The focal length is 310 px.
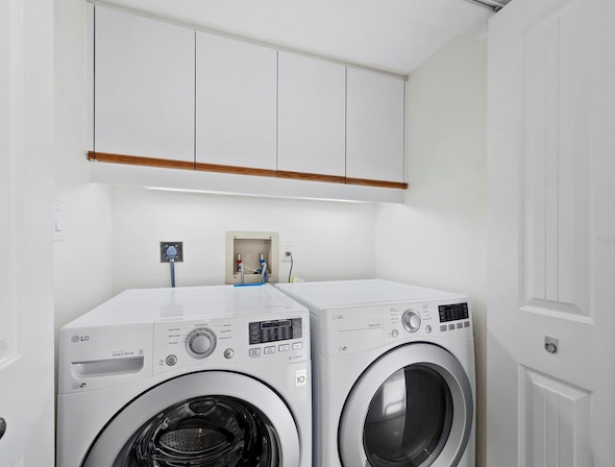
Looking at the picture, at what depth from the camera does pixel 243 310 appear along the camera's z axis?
97 cm

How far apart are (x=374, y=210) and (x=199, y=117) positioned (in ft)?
3.82

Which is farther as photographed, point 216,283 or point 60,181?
point 216,283

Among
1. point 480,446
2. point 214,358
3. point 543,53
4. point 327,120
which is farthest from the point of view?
point 327,120

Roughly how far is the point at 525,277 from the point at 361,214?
1.03m

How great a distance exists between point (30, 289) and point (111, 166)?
2.42ft

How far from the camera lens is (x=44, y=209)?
2.20ft

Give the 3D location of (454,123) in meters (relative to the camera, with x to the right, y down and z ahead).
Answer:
(0.67, -0.50, 1.43)

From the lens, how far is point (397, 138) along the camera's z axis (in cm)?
171

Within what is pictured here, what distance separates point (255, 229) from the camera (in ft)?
5.56

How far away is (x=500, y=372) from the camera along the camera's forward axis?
111 cm

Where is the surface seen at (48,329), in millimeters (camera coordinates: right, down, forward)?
(-582, 217, 682)

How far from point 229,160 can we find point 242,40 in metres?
0.55

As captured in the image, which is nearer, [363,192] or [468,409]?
[468,409]

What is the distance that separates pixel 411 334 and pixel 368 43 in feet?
4.33

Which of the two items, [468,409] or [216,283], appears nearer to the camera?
[468,409]

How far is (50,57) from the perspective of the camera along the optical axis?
27.8 inches

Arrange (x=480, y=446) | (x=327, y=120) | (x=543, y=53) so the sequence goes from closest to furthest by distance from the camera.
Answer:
(x=543, y=53) < (x=480, y=446) < (x=327, y=120)

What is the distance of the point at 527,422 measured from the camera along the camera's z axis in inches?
40.3

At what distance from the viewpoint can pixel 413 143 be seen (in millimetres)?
1691

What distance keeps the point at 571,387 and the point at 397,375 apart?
49 centimetres

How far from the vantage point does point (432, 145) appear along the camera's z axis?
61.3 inches

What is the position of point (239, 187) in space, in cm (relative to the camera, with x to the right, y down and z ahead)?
(-32, -21, 143)
